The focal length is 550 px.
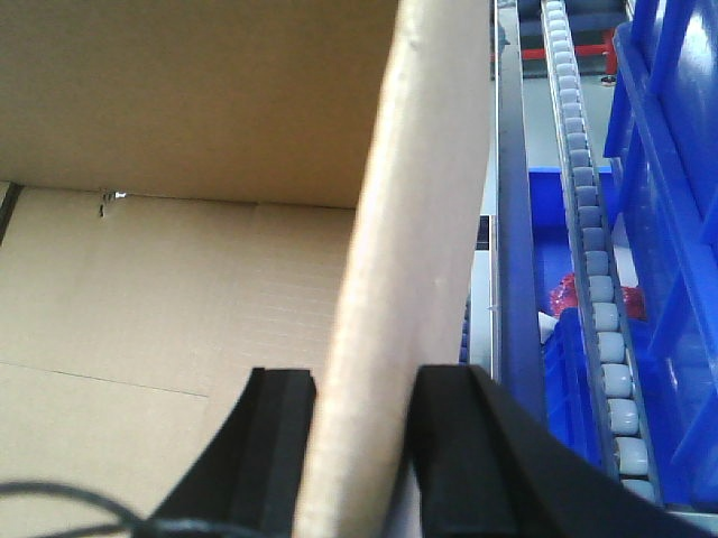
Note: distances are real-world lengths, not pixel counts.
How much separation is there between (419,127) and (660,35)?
0.447 metres

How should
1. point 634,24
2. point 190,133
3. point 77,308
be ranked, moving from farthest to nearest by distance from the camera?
point 634,24, point 77,308, point 190,133

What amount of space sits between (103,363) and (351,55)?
0.256 m

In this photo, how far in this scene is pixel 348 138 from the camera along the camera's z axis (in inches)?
10.90

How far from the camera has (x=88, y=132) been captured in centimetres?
31.7

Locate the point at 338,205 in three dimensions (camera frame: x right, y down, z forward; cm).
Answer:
(-1.2, -2.8, 35.3)

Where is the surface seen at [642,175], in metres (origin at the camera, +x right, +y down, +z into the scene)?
(0.277, -0.073, 0.546)

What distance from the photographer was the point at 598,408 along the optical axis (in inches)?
19.69

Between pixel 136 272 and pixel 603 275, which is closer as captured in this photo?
pixel 136 272

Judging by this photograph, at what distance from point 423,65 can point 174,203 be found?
1.050 ft

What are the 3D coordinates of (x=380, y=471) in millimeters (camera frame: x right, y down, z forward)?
(4, 34, 86)

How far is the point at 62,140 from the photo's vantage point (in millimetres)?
330

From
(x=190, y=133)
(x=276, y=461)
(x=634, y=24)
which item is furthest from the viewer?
(x=634, y=24)

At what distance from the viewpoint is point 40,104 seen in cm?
29.6

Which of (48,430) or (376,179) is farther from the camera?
(48,430)

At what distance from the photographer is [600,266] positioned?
612 mm

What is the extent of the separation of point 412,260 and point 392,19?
12.9 cm

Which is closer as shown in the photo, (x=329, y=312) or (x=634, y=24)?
(x=329, y=312)

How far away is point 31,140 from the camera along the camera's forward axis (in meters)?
0.335

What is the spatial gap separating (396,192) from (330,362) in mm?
29

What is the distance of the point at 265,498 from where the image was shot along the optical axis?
0.244 feet

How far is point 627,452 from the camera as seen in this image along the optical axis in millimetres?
475
